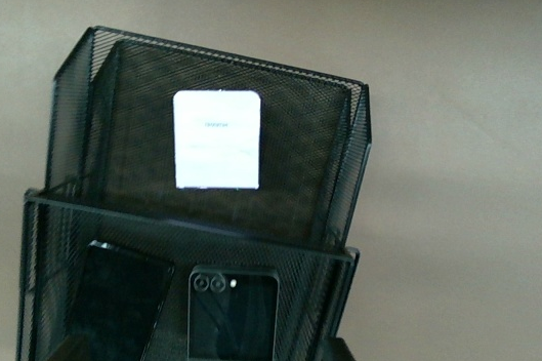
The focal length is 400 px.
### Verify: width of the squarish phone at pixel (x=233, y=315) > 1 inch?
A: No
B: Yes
B

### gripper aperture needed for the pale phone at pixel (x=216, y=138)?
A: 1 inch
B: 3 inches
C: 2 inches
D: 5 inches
B

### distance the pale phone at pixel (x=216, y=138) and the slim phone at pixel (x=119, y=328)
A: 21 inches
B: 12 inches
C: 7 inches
C

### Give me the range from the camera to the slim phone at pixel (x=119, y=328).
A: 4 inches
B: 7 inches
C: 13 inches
C

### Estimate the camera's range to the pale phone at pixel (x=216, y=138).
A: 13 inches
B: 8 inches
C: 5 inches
A

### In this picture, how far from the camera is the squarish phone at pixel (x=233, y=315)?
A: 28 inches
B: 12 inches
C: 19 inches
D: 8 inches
B

